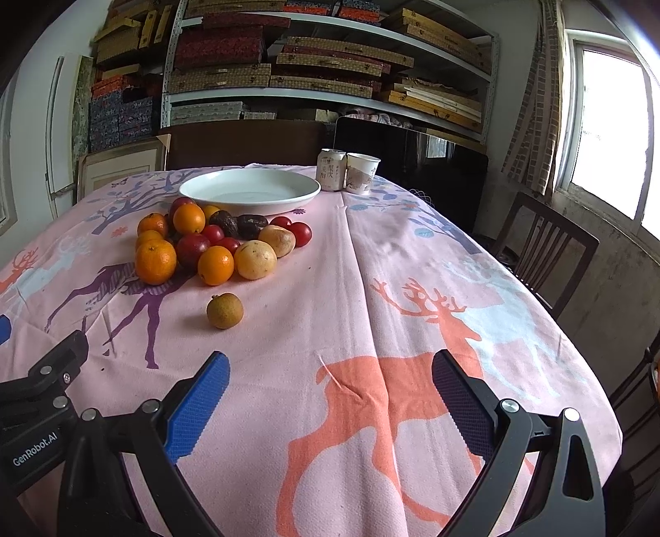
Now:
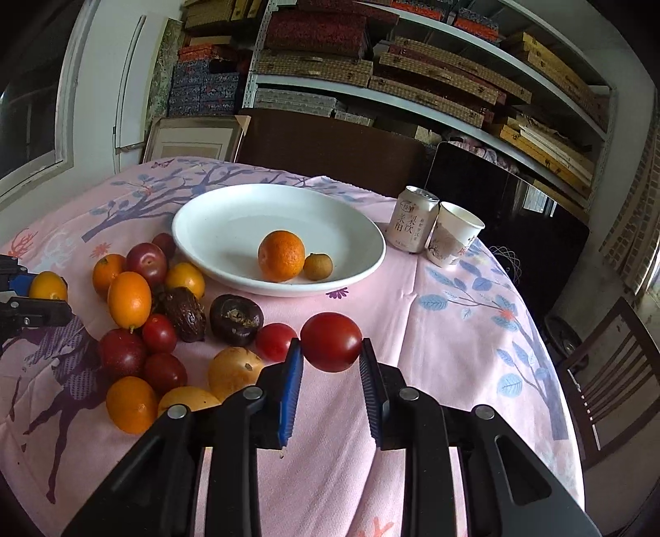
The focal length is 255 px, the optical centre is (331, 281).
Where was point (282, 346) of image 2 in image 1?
[287, 224]
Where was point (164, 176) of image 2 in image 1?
[131, 188]
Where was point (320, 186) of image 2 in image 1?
[258, 167]
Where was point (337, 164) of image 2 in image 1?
[255, 156]
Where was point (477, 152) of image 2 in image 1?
[371, 118]
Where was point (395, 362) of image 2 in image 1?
[347, 231]
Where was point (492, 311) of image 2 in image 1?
[400, 206]
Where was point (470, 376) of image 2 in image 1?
[395, 230]
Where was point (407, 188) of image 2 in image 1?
[323, 150]
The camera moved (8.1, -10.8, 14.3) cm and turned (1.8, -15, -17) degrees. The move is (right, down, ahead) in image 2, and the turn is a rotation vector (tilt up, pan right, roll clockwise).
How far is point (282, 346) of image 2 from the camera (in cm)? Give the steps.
In image 1: (287, 224)
Lens distortion: small
With the camera's turn undone = (287, 224) rotated by (-1.8, 15, 17) degrees = (371, 232)
Disparity in y = 232 - 346 = -114 px
Pixels from centre = 232 - 281 = -49 px
Depth = (focal length · move down - pixels from centre · move ahead) / disparity = (255 · (-10.8) - (-49) · 14.3) / (-114) = (-2754 - (-700.7)) / (-114) = -2053.3 / (-114) = 18.0 cm
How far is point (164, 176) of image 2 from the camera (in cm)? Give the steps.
In image 1: (131, 188)
Lens distortion: too large to triangulate
Estimated depth ≈ 43.5 cm
